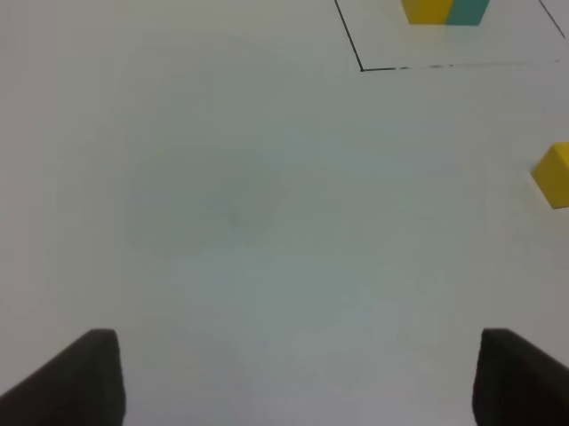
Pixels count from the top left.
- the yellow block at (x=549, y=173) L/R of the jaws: right
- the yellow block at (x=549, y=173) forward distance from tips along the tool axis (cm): 31.1
